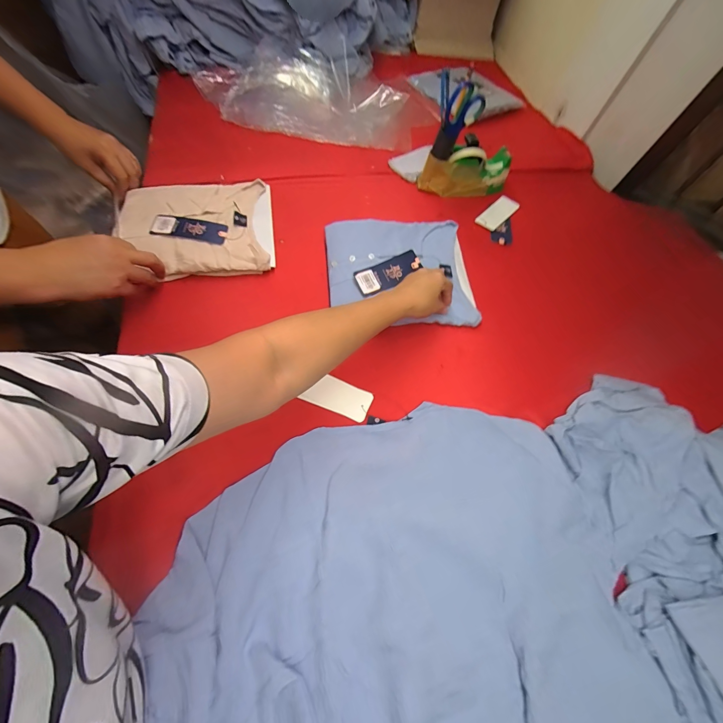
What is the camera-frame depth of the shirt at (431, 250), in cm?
56.8
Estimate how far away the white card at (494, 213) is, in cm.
70.5
